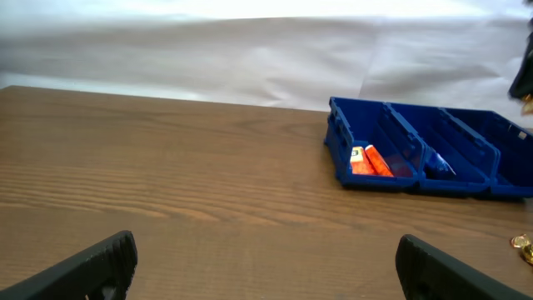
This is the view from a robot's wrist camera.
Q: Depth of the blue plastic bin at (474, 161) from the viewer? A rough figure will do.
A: The blue plastic bin at (474, 161) has a depth from the camera of 38 cm.
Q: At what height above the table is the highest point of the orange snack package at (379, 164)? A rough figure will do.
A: The top of the orange snack package at (379, 164) is 4 cm above the table.
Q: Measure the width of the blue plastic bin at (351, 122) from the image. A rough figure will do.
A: The blue plastic bin at (351, 122) measures 15 cm across.
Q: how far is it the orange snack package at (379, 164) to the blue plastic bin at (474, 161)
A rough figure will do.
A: The segment joining the orange snack package at (379, 164) and the blue plastic bin at (474, 161) has a length of 14 cm.
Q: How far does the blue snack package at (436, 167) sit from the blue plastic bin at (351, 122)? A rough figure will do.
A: The 3D distance between the blue plastic bin at (351, 122) and the blue snack package at (436, 167) comes to 15 cm.
